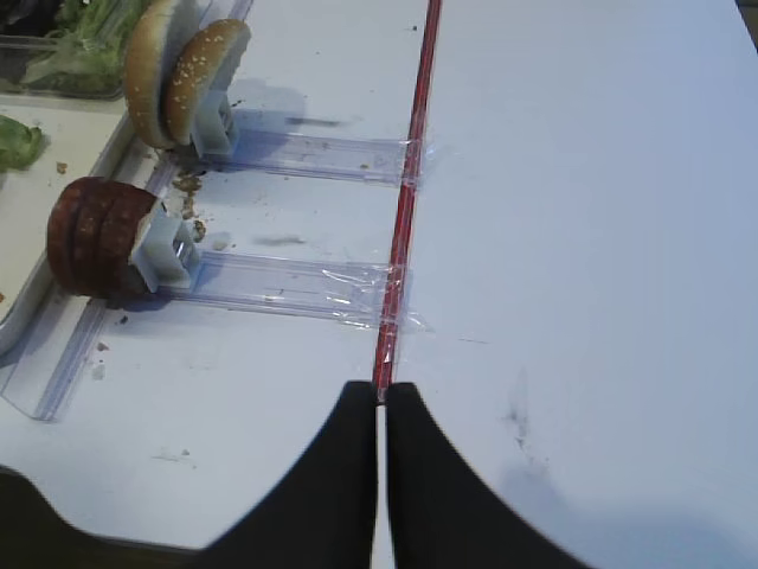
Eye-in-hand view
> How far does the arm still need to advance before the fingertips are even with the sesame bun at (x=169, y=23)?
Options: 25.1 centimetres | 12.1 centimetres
25.1 centimetres
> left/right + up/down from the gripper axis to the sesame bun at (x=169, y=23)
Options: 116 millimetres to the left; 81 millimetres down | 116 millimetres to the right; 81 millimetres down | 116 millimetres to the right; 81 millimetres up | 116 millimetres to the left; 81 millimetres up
116 millimetres to the left; 81 millimetres up
